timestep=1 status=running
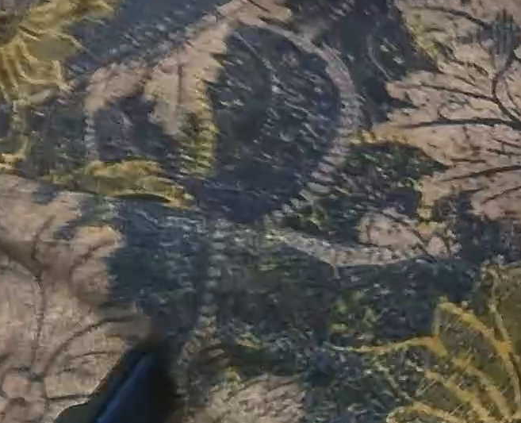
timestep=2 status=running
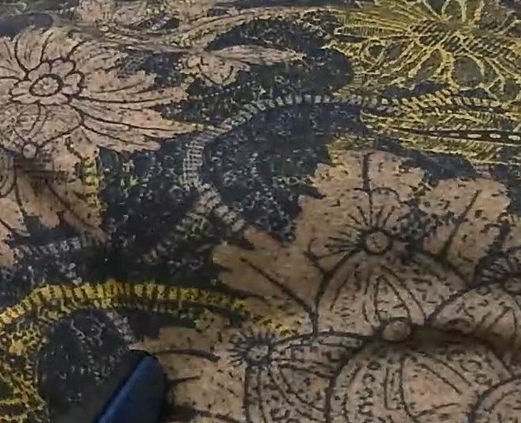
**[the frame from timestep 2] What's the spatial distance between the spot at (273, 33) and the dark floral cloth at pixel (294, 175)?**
3.1 inches

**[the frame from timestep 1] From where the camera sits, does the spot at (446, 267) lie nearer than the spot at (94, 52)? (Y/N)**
Y

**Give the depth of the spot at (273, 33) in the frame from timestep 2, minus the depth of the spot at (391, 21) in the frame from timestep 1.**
2.1 inches

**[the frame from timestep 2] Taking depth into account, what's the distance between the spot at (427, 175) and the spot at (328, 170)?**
0.9 inches

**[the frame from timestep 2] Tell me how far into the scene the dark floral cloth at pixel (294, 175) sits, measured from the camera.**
4.6 inches

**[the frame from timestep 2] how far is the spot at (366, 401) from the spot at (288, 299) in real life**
1.1 inches

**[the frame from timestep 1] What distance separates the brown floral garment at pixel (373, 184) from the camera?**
4.1 inches

